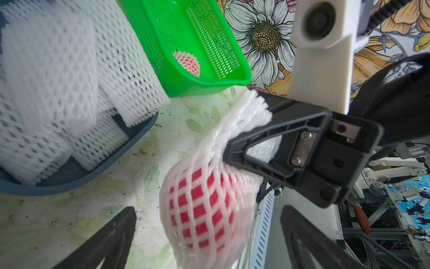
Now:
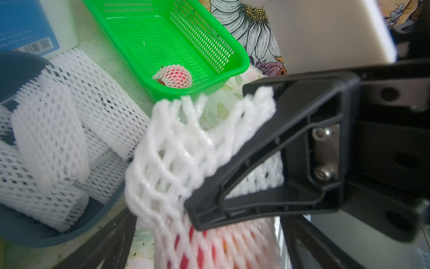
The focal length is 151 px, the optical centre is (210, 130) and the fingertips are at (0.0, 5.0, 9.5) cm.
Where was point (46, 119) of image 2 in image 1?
[59, 47]
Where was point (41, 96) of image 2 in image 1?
[60, 18]
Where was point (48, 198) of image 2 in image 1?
[25, 139]
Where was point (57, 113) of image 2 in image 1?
[78, 46]
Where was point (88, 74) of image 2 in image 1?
[110, 23]
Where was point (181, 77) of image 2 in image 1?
[193, 67]
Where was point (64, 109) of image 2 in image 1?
[86, 46]
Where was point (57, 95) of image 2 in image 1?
[81, 27]
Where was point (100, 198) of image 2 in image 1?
[84, 159]
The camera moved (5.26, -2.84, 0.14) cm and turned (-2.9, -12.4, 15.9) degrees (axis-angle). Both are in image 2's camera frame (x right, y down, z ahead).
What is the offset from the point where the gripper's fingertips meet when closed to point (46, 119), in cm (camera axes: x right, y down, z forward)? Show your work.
In image 1: (59, 47)
Lens distortion: small
Corrected for the turn = (59, 47) rotated by (2.9, 12.4, -15.9) degrees = (97, 86)
Parallax in x = 97 - 46 = 51 px
Pixels from centre = 97 - 210 = -113 px
Depth = (focal length * move right - pixels from centre * move ahead) / parallax = (151 * 5.26 - (-113) * 0.14) / 51 = (794.26 - (-15.82)) / 51 = 810.08 / 51 = 15.9 cm
Right of the camera: about -17.3 cm
Down from the camera: about -1.0 cm
From the fingertips = (right, down, depth) - fingertips = (-17.3, -1.0, 15.9) - (0.0, 5.0, 9.5) = (-17.3, -6.0, 6.4) cm
Would closing now pinch that exact spot? no
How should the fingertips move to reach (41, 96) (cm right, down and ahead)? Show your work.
In image 1: (60, 18)
Lens distortion: small
Corrected for the turn = (60, 18) rotated by (2.9, 12.4, -15.9) degrees = (90, 62)
Parallax in x = 90 - 41 = 49 px
Pixels from centre = 90 - 210 = -120 px
Depth = (focal length * move right - pixels from centre * move ahead) / parallax = (151 * 5.26 - (-120) * 0.14) / 49 = (794.26 - (-16.8)) / 49 = 811.06 / 49 = 16.6 cm
Right of the camera: about -18.6 cm
Down from the camera: about -3.5 cm
From the fingertips = (right, down, depth) - fingertips = (-18.6, -3.5, 16.6) - (0.0, 5.0, 9.5) = (-18.6, -8.5, 7.1) cm
Would closing now pinch that exact spot? no
